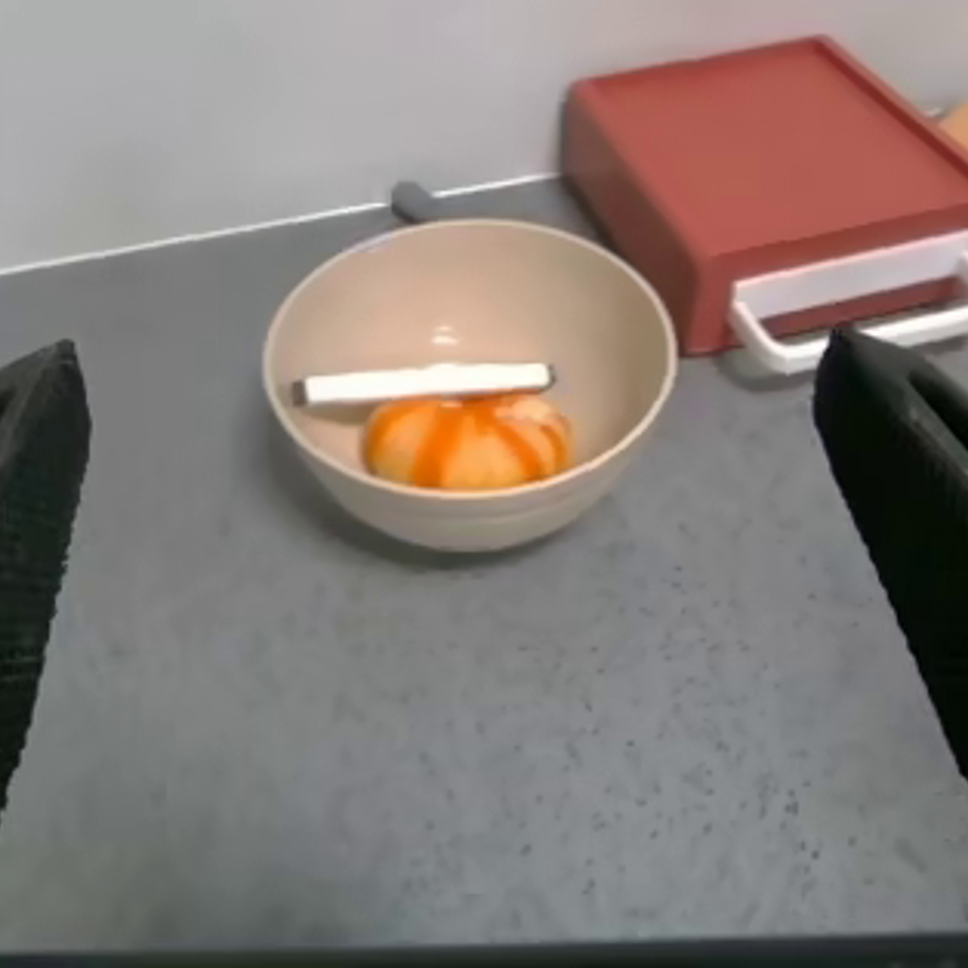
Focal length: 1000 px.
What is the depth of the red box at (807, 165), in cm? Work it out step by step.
True size ≈ 20.7 cm
Endpoints: (606, 230), (932, 126)
Size in the image = √((932 - 606)² + (230 - 126)²) = 342 px
Depth = focal length × true size / size in the image = 1000 × 20.7 / 342 = 60.5 cm
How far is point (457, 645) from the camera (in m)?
0.477
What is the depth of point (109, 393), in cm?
62.1
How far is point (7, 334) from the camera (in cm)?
67.0
